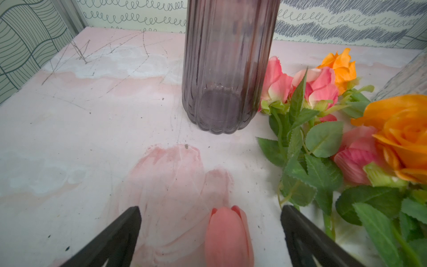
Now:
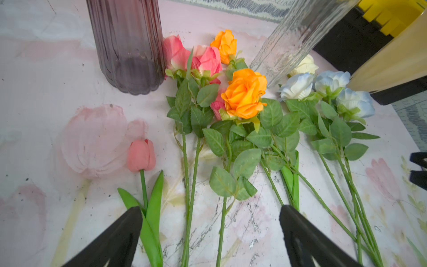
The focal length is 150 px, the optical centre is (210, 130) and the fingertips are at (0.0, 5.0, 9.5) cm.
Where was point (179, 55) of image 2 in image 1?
[280, 81]
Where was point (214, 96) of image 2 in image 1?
[338, 141]
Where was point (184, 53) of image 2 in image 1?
[285, 80]
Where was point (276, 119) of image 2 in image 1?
out of view
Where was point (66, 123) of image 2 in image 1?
[132, 166]
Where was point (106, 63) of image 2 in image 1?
[189, 94]
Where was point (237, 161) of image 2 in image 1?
out of view
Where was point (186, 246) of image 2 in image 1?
out of view
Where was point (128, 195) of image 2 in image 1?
out of view
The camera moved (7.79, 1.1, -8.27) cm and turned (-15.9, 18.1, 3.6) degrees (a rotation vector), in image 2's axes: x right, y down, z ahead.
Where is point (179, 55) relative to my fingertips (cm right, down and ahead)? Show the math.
Same point in image 1: (280, 81)
Lens distortion: small
Corrected for the turn = (280, 81) rotated by (15.9, -18.1, -3.6) degrees = (229, 33)
Shift in x = 229 - 179 = 50 px
Pixels from centre = 229 - 210 = 19 px
Depth = (focal length * move right - pixels from centre * move ahead) / shift = (150 * 7.79 - 19 * (-8.27)) / 50 = (1168.5 - (-157.13)) / 50 = 1325.63 / 50 = 26.5 cm
Right of the camera ~ -5.5 cm
Down from the camera ~ -12.4 cm
Offset = (right, down, depth) - fingertips = (-5.5, -12.4, 26.5) - (0.0, 5.0, 9.5) = (-5.5, -17.4, 17.0) cm
If I closed now, would that point be between the fingertips? no
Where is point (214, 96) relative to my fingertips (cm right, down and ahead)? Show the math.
Same point in image 1: (338, 141)
Lens distortion: small
Corrected for the turn = (338, 141) rotated by (15.9, -18.1, -3.6) degrees = (273, 95)
Shift in x = 273 - 214 = 59 px
Pixels from centre = 273 - 210 = 63 px
Depth = (focal length * move right - pixels from centre * move ahead) / shift = (150 * 7.79 - 63 * (-8.27)) / 59 = (1168.5 - (-521.01)) / 59 = 1689.51 / 59 = 28.6 cm
Right of the camera ~ 0.7 cm
Down from the camera ~ -5.9 cm
Offset = (right, down, depth) - fingertips = (0.7, -5.9, 28.6) - (0.0, 5.0, 9.5) = (0.7, -10.9, 19.1) cm
If I closed now, would that point be between the fingertips? no
